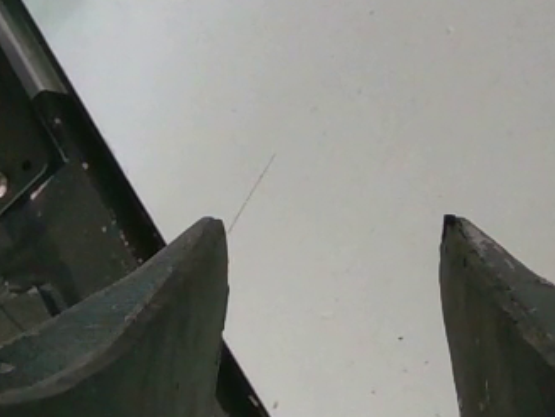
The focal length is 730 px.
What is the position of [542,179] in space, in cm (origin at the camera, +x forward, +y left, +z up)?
(28.8, -10.8, 1.2)

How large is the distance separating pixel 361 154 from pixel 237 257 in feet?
0.26

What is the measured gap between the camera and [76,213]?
1.276ft

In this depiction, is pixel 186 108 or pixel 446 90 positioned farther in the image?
pixel 186 108

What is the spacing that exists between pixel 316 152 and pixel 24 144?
164 mm

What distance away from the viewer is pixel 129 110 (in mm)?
378

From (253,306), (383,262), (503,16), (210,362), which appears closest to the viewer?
(210,362)

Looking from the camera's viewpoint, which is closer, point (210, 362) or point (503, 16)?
point (210, 362)

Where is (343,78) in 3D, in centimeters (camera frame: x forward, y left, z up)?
(32.6, -3.0, 5.9)

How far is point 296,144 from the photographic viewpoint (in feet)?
1.10

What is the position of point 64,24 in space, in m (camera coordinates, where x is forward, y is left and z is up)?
(0.396, 0.115, 0.100)

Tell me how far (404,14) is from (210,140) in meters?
0.11

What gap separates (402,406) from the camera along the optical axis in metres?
0.32

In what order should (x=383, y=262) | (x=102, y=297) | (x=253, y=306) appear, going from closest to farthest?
(x=102, y=297) < (x=383, y=262) < (x=253, y=306)

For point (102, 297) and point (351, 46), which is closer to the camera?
point (102, 297)

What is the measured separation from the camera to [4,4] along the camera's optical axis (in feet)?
1.36

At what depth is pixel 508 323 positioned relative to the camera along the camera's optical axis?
9.0cm

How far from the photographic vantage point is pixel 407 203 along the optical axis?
1.030ft

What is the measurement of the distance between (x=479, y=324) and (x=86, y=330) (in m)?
0.06

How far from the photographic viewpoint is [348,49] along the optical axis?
1.063 feet

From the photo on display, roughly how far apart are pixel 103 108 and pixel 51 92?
3.7cm

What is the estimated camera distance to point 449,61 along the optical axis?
11.95 inches

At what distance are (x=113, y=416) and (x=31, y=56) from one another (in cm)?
36.4
